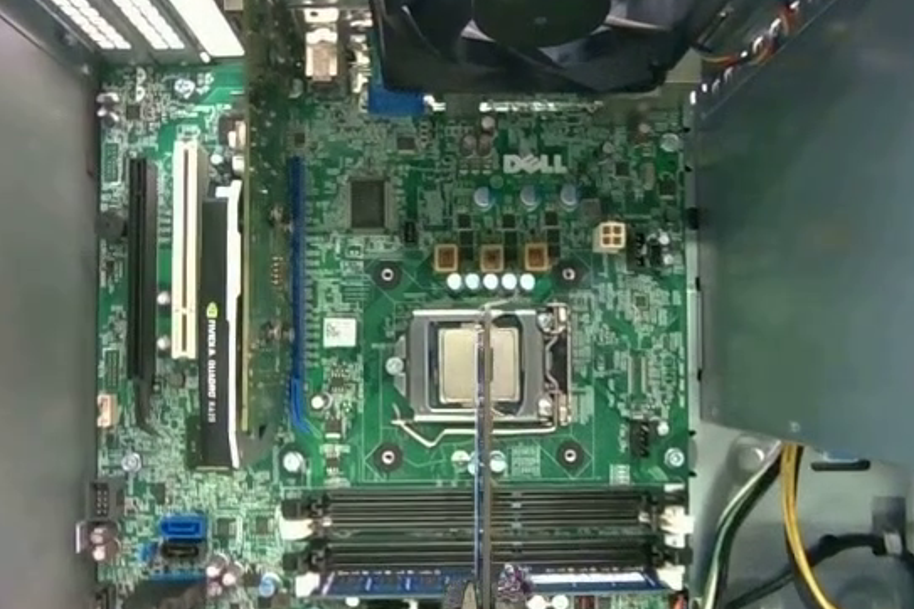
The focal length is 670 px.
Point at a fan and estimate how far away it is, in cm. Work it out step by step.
Location: (600, 14)
Endpoints: (374, 13), (716, 13)
Span in pixels = 716 - 374 = 342 px
Physical span ≈ 9.4 cm
Distance from the camera = focal length * physical span / span in pixels = 670 * 9.4 / 342 = 18.4 cm
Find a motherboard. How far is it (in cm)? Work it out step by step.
Location: (315, 236)
Endpoints: (98, 326), (684, 318)
Span in pixels = sqrt((684 - 98)^2 + (326 - 318)^2) = 586 px
Physical span ≈ 24.3 cm
Distance from the camera = focal length * physical span / span in pixels = 670 * 24.3 / 586 = 27.8 cm
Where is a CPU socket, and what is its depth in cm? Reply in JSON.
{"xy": [438, 347], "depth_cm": 27.2}
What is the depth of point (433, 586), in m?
0.251
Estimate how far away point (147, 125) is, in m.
0.276
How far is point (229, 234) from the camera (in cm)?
20.4
